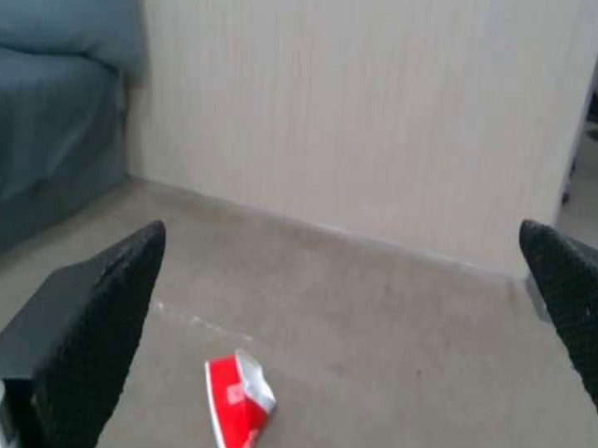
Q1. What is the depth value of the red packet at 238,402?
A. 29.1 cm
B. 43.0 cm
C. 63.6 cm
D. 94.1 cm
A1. C. 63.6 cm

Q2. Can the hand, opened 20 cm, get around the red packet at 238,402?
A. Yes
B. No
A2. A. Yes

